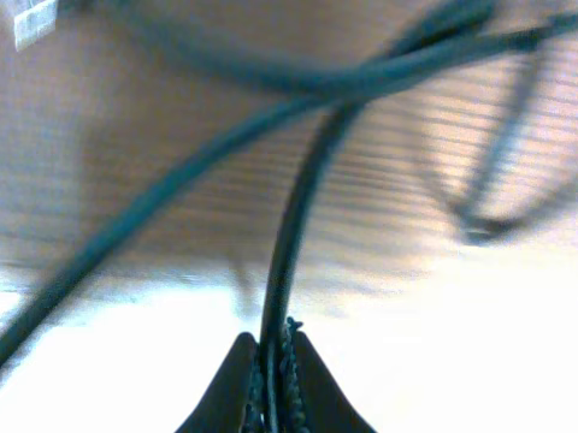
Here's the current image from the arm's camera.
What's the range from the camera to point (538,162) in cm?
14.8
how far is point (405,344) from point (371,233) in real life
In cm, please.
4.6
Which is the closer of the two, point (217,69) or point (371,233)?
point (217,69)
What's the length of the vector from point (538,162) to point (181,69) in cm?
13.1
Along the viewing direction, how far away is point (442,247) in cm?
14.2
